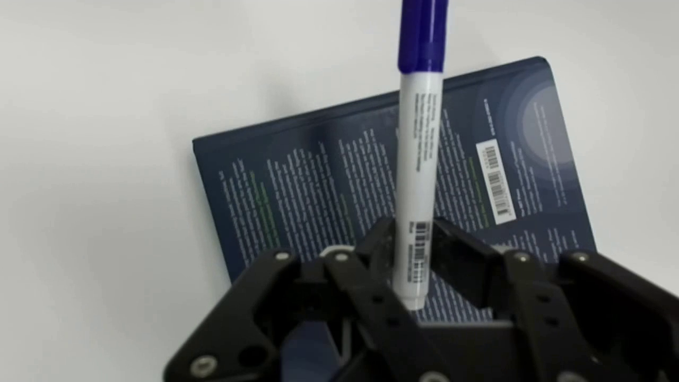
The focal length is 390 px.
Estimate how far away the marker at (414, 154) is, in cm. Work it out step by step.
Physical span ≈ 1.5 cm
Edge pixels: (397, 153), (437, 156)
Apparent span = √((437 − 397)² + (156 − 153)²) = 40 px
Depth = focal length × physical span ÷ apparent span = 390 × 1.5 ÷ 40 = 14.6 cm
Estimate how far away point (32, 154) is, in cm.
26.4
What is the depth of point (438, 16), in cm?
13.6
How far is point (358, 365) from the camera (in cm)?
8.5
